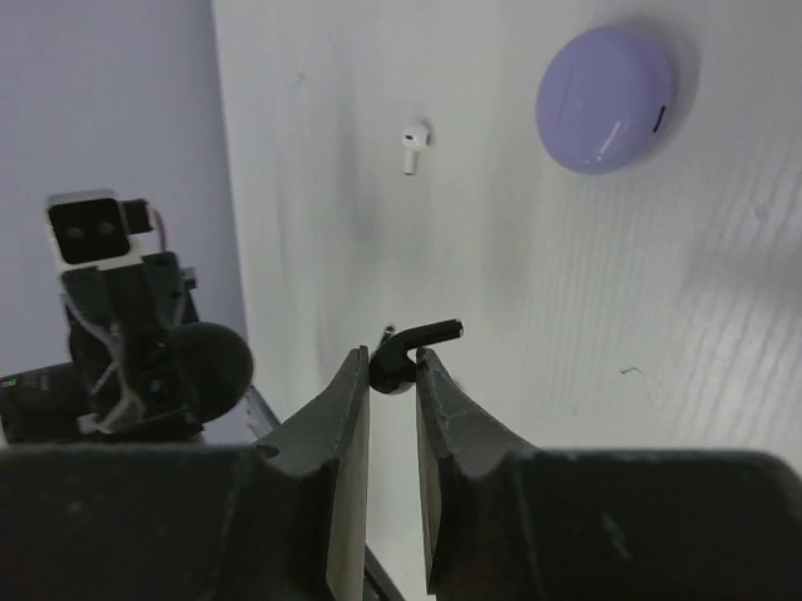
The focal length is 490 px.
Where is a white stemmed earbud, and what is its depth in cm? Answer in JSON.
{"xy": [416, 138], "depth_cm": 27.6}
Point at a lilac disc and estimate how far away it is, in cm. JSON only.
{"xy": [605, 94], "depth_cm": 16.1}
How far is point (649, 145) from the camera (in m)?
0.171
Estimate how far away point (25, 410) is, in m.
0.320
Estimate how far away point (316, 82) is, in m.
0.386
